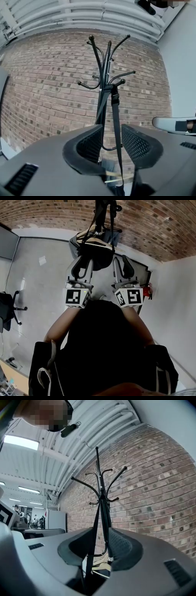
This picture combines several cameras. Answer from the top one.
Question: what is distance of the rack at (106,76) to the camera
A. 23.1 cm
B. 36.4 cm
Answer: B

Question: The surface at (158,111) vs the strap at (115,117): is the first one nearer the camera?
A. No
B. Yes
Answer: A

Question: How far away does the surface at (172,112) sit from the point where this was shot?
A. 269.0 cm
B. 577.7 cm
C. 125.2 cm
D. 58.3 cm
Answer: D

